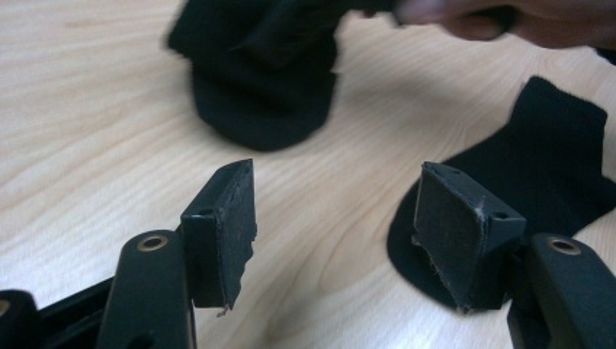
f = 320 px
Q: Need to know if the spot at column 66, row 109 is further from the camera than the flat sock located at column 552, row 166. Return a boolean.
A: False
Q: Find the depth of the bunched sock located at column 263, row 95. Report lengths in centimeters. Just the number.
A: 16.7
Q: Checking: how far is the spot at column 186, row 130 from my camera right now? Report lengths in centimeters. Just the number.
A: 17.2
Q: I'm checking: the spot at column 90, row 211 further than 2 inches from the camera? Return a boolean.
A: True
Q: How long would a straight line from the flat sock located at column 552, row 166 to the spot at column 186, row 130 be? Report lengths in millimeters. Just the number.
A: 247
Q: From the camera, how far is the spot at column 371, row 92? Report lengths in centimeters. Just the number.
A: 23.3
